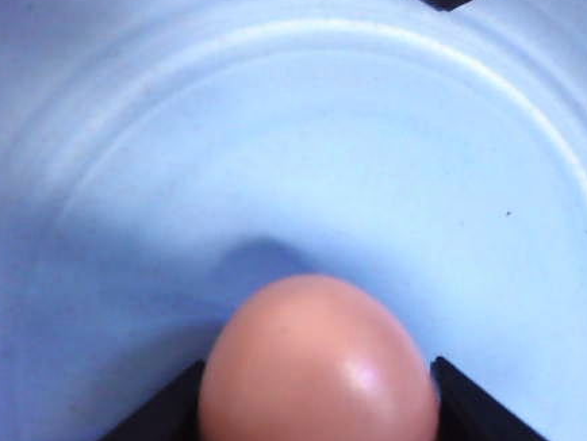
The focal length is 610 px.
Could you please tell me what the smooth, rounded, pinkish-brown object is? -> It looks like an egg.
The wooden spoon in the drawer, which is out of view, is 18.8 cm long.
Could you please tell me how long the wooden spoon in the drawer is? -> It is 18.8 cm long.
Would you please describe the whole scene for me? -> A smooth, pinkish-brown, rounded object that looks like an egg is at the bottom of the view, with dark gripper parts on either side of it. Behind it is a pale blue surface with a curved, raised rim, and a soft shadow falls across it. A small part of something dark also shows at the top edge.
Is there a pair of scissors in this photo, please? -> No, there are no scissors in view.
Which is farther out, point (123, 103) or the egg located at (319, 411)? Answer in JSON. -> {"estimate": "point (123, 103)"}
